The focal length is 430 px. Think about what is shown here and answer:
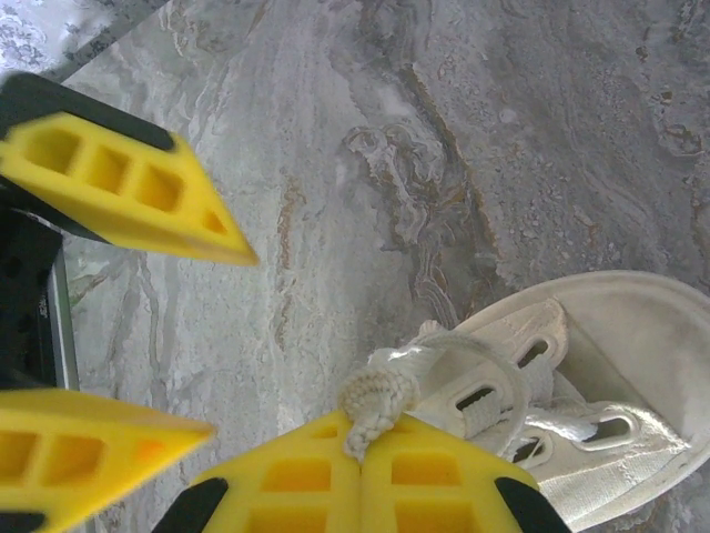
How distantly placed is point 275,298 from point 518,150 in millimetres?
180

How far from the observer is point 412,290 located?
0.26 m

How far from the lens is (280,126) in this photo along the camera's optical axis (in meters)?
0.34

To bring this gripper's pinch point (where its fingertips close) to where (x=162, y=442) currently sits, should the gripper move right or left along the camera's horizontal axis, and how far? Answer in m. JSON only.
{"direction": "left", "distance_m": 0.047}

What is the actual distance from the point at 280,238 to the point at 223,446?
14.0 centimetres

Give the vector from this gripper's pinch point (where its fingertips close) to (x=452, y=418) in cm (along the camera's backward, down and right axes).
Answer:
(-6.8, 2.1, 3.5)

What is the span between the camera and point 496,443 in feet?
0.50

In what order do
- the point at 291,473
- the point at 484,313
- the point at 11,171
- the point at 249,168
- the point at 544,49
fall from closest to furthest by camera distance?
1. the point at 291,473
2. the point at 11,171
3. the point at 484,313
4. the point at 544,49
5. the point at 249,168

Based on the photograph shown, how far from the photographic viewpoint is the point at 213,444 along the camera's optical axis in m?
0.27

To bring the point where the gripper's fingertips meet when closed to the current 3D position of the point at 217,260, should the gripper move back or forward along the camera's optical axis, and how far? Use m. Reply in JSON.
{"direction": "forward", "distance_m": 0.037}

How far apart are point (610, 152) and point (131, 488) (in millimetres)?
269

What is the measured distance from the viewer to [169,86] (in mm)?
412

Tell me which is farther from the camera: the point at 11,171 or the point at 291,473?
the point at 11,171

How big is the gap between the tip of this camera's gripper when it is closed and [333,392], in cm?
16.6

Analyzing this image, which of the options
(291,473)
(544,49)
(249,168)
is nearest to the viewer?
(291,473)

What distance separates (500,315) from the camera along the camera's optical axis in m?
0.20

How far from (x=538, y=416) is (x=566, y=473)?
0.02 meters

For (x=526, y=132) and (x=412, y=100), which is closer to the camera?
(x=526, y=132)

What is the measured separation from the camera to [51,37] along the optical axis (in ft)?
1.61

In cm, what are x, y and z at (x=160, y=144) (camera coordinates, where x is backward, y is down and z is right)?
(-11.3, -3.2, -5.1)

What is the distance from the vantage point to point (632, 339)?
0.17m

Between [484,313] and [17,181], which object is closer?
[17,181]

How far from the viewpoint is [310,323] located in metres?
0.28

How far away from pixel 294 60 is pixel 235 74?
0.195ft

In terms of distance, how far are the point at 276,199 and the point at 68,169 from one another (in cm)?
21.1

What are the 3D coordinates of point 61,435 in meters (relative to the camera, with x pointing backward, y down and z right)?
(-0.094, 0.037, -0.065)

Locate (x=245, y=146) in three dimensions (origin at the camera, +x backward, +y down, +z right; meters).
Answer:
(-0.348, -0.097, -0.089)
